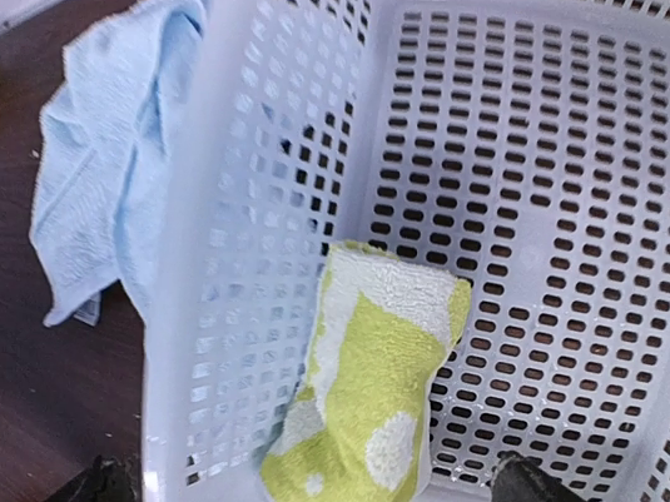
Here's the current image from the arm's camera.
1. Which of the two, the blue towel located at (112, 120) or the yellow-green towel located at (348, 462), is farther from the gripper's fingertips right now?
the blue towel
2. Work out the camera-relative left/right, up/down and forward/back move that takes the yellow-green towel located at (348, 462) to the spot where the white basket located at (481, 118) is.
7.3 cm to the right, then 15.5 cm up, then 4.0 cm forward
